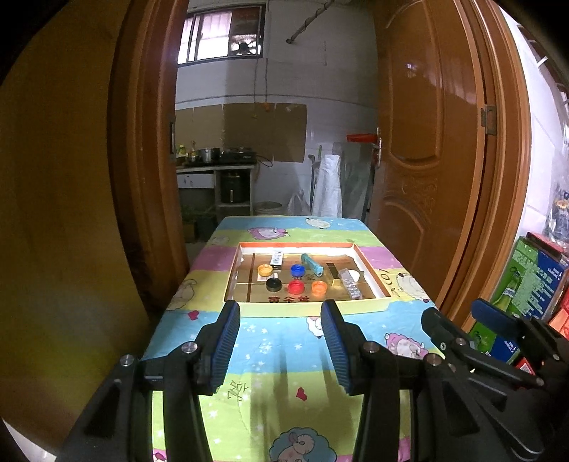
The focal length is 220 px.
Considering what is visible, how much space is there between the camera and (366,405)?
0.053 metres

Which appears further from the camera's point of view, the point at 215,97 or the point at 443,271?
the point at 215,97

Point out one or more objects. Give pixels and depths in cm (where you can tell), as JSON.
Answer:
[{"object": "teal tube", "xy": [313, 265], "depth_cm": 46.3}, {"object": "white flat pack", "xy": [276, 258], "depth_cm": 50.0}, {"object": "bright cartoon tablecloth", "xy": [277, 355], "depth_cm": 28.6}, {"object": "shallow cardboard box", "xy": [302, 306], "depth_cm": 34.5}, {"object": "clear tube", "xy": [350, 286]}, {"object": "brown door", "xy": [420, 171], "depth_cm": 74.8}]

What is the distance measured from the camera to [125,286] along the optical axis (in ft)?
0.826

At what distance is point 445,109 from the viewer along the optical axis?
49.1cm

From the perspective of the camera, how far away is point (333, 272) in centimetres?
44.4

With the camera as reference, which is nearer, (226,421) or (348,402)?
(226,421)

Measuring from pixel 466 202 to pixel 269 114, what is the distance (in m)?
2.075

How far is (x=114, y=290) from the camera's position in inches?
8.83

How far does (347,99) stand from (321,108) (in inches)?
13.04

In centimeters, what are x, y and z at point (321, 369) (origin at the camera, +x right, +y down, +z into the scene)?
(5.4, 16.6, 26.5)

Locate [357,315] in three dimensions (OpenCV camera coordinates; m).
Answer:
(0.134, 0.120, 0.359)

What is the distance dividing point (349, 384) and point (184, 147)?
254.6 centimetres

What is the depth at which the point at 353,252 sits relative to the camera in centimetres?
54.4

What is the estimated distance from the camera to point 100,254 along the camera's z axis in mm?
199

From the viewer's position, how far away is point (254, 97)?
6.168 ft

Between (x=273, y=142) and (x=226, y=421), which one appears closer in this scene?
(x=226, y=421)

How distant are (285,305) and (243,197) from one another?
1738mm
